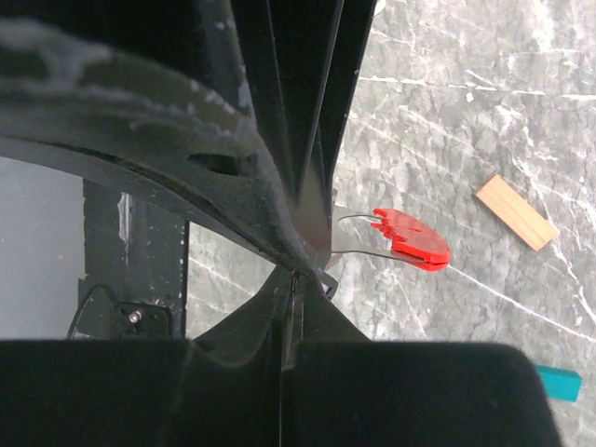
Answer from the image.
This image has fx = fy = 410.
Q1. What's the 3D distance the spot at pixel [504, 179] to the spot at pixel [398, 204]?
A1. 9.6 cm

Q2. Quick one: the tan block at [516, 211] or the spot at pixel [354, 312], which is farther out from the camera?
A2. the spot at pixel [354, 312]

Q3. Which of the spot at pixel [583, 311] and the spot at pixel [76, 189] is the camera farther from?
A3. the spot at pixel [76, 189]

